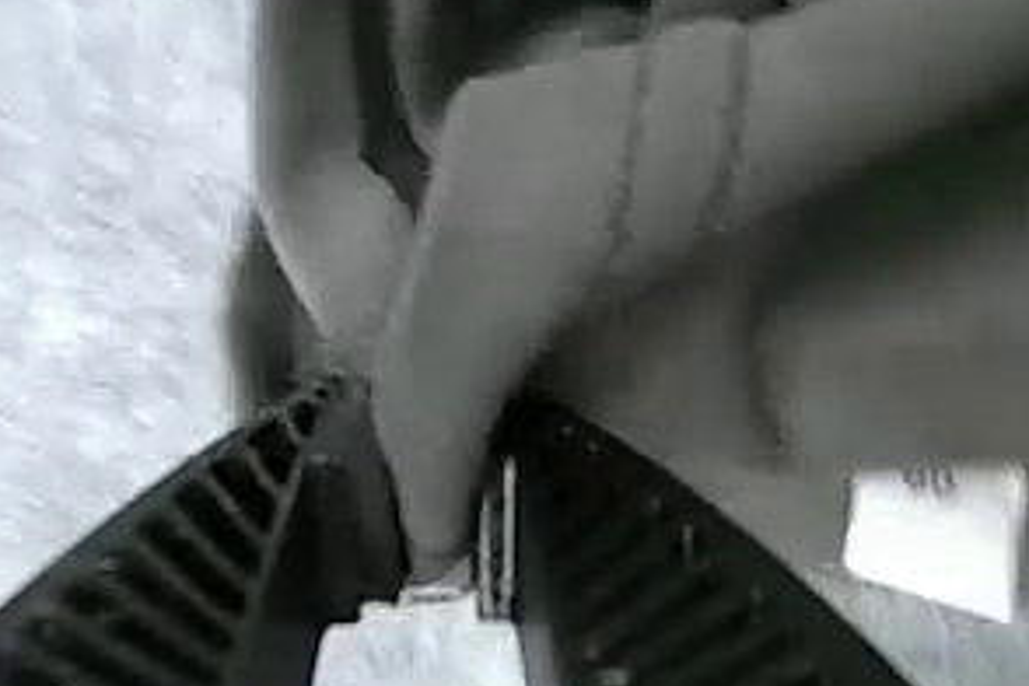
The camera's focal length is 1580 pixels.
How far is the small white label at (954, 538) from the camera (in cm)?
20.3
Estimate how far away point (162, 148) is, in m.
0.25
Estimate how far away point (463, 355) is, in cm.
12.7
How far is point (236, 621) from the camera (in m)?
0.10
